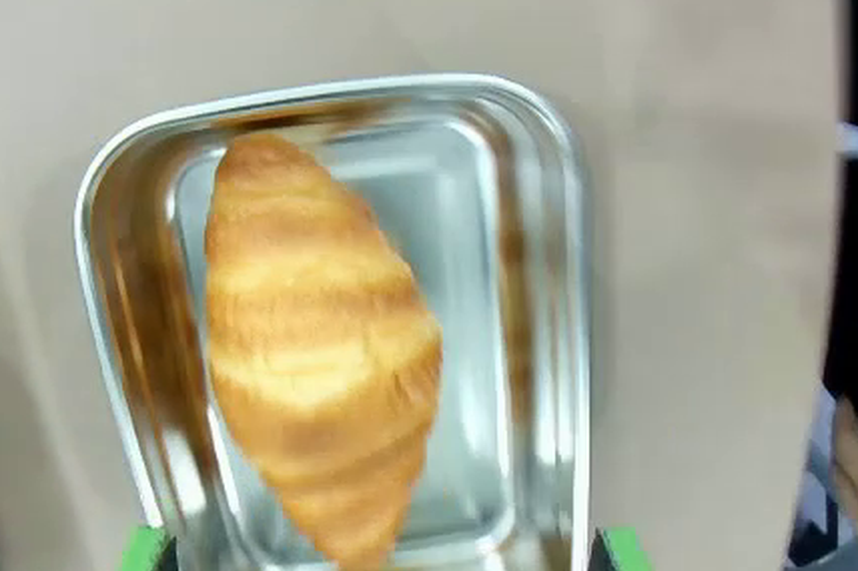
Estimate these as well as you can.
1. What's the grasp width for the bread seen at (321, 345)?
0.067 meters
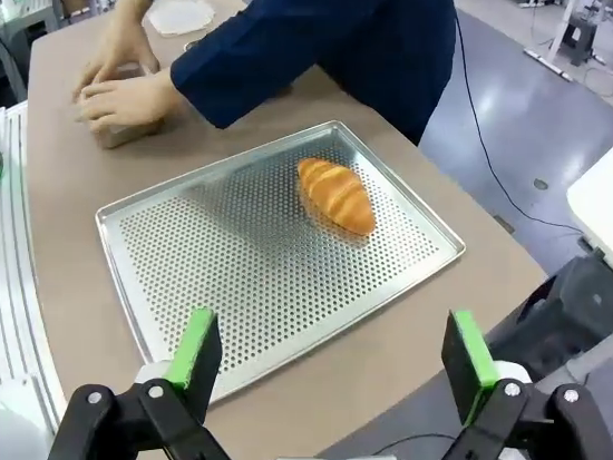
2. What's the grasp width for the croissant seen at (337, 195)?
0.065 meters
